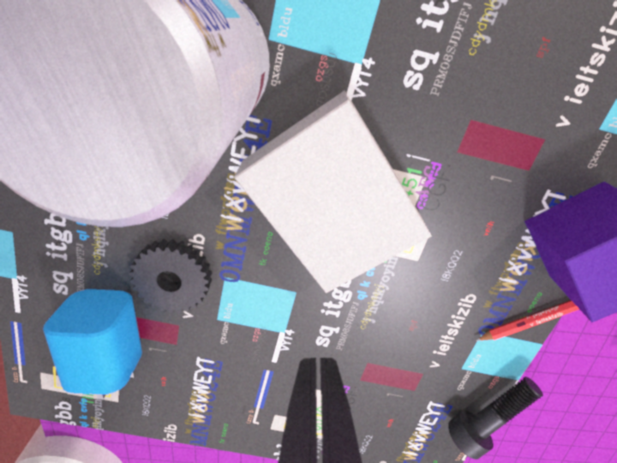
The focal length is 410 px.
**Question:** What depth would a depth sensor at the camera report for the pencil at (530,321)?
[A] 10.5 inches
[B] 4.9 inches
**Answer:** A

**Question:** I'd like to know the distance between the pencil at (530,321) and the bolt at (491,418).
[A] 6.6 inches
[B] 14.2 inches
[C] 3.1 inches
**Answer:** C

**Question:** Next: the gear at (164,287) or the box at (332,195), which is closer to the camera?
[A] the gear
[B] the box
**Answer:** B

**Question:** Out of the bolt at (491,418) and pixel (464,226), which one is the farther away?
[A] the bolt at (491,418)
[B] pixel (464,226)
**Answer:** A

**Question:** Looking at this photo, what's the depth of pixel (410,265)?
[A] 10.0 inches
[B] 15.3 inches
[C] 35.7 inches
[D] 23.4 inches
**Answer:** A

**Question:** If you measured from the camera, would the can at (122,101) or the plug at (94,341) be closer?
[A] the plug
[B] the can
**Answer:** B

